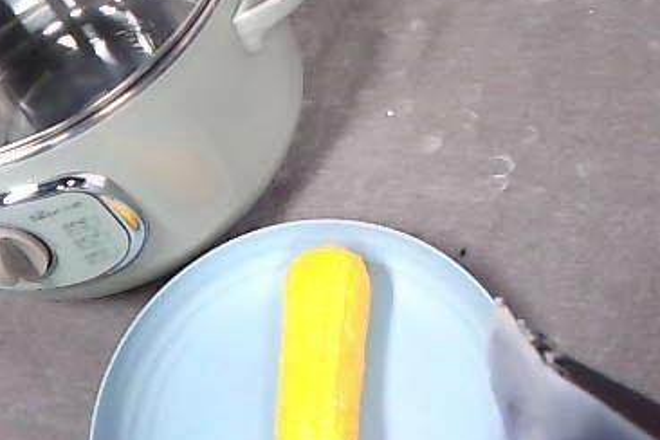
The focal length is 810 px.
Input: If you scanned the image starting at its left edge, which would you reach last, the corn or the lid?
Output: the corn
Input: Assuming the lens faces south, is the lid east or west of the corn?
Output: east
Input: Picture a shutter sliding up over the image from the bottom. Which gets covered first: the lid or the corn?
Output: the corn
